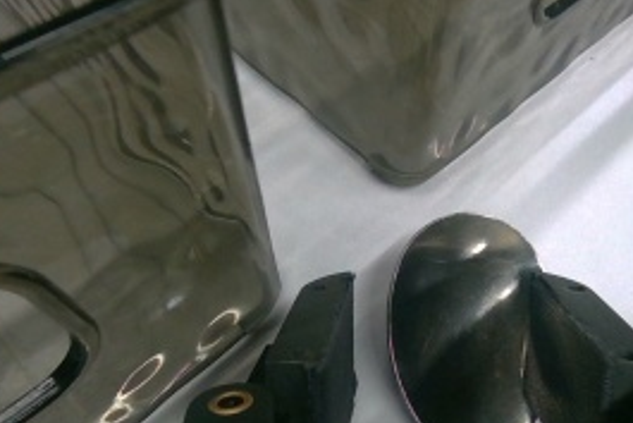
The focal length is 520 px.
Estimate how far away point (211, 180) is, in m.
0.069
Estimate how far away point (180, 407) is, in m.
0.104
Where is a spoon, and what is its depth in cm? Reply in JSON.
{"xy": [459, 290], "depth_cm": 9.1}
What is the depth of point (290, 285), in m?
0.117
